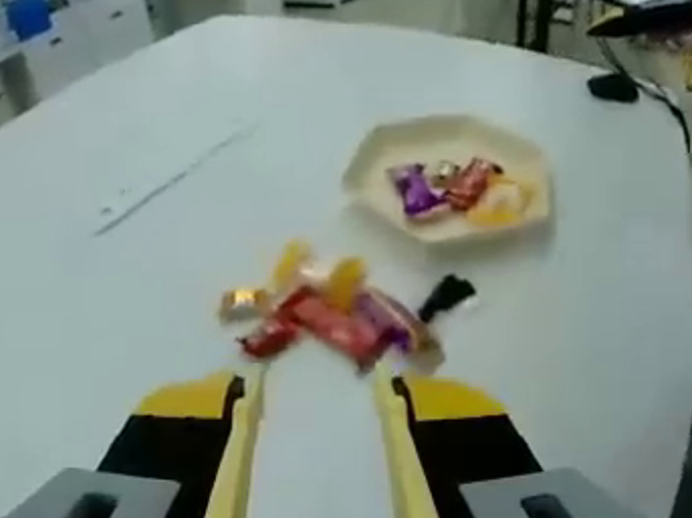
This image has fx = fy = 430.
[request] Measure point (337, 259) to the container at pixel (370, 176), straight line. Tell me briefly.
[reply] They're about 11.5 cm apart.
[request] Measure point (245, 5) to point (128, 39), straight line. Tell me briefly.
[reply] They're about 100.6 cm apart.
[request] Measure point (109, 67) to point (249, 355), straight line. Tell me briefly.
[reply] They're about 91.3 cm apart.
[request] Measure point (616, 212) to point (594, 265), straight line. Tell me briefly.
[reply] They're about 8.8 cm apart.
